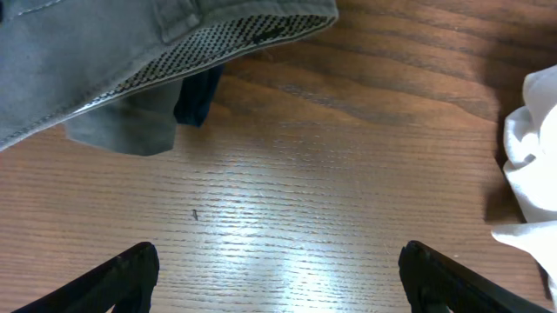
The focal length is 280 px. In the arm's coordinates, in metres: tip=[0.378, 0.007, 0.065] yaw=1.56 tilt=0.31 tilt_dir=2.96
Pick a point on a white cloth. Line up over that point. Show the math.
White cloth: pixel (531, 123)
Going straight down, the gripper lands at: (271, 193)
Gap right in the picture: about 0.151 m
Gap up in the picture: about 0.045 m
Picture right, in the arm's axes = (cos(yaw), sin(yaw)) = (cos(1.56), sin(1.56)) = (0.011, 1.000)
Picture up, in the arm's axes = (-sin(yaw), cos(yaw)) = (-1.000, 0.011)
Move = gap right * picture right + gap up * picture up = 0.151 * (0.011, 1.000) + 0.045 * (-1.000, 0.011) = (-0.043, 0.151) m
Goal = tip + move = (0.378, 0.007) + (-0.043, 0.151) = (0.335, 0.158) m
Distance to move = sqrt((-0.043)^2 + 0.151^2) = 0.157 m
Lined up before moving (within 0.02 m)? 0.157 >= 0.02, so no
